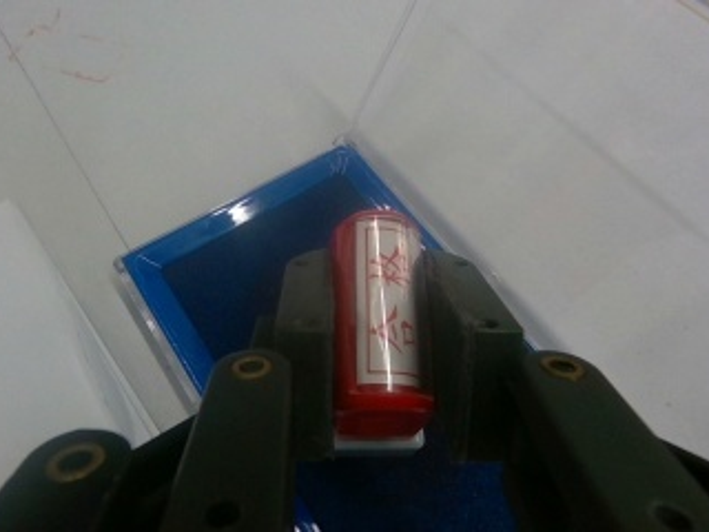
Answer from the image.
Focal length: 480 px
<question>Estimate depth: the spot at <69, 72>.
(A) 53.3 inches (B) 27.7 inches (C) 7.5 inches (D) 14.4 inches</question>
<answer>(C)</answer>
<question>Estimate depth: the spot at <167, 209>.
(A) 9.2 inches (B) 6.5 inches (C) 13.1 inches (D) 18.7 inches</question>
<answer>(B)</answer>
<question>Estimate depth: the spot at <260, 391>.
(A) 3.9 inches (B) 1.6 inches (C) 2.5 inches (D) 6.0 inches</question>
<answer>(C)</answer>
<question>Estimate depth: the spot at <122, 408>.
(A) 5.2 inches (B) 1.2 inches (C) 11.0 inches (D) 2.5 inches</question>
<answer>(A)</answer>
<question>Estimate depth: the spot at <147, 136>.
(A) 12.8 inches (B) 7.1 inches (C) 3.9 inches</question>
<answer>(B)</answer>
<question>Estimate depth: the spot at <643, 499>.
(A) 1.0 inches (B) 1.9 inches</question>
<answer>(B)</answer>
